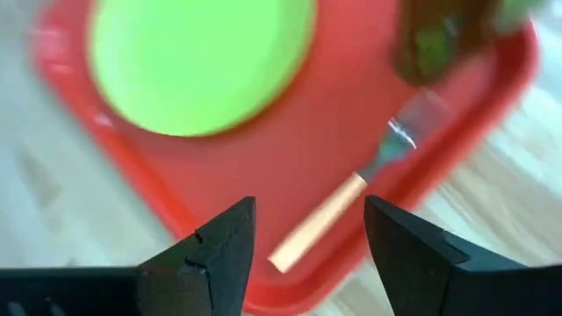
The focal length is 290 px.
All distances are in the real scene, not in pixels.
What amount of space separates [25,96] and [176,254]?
0.44 metres

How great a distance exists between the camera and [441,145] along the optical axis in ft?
0.79

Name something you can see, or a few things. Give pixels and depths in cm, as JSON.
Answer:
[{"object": "fork", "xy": [320, 219], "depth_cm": 25.8}]

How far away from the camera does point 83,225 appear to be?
0.32 m

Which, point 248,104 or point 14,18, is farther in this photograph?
point 14,18

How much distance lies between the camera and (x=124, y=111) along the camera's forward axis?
29.8 centimetres

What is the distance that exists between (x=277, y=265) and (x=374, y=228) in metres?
0.18

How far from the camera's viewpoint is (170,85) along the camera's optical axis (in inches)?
12.02

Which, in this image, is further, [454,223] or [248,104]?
[248,104]

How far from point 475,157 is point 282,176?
166mm

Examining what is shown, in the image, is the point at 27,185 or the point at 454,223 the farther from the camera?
the point at 27,185

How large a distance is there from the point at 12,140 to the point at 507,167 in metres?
0.54

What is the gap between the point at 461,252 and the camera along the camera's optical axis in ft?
0.21

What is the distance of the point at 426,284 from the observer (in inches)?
2.68

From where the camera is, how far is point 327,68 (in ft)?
0.89

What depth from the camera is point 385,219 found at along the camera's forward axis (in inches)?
3.44

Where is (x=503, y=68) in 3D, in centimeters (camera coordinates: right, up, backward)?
(18.2, 7.6, -23.7)

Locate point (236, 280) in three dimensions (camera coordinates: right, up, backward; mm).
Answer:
(-14, -33, -78)
